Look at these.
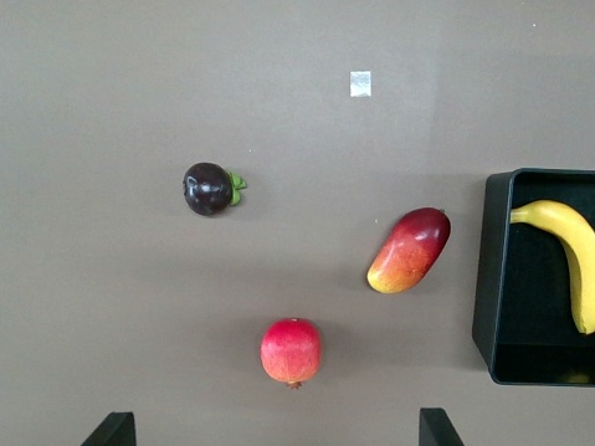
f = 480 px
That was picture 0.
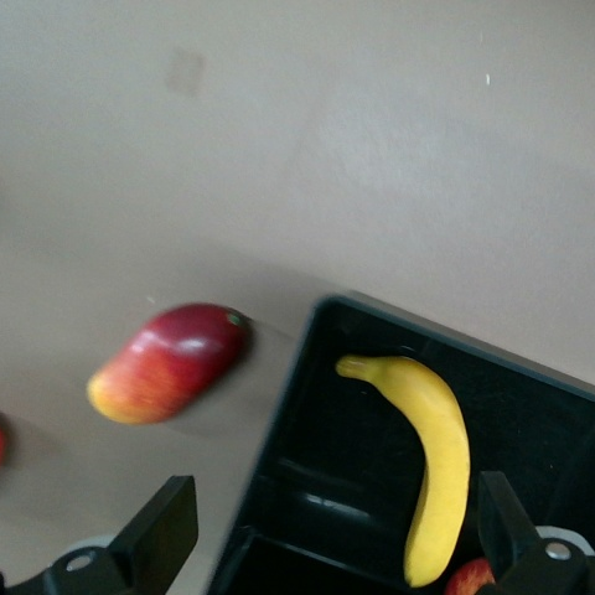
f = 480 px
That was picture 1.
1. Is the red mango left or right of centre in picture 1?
Left.
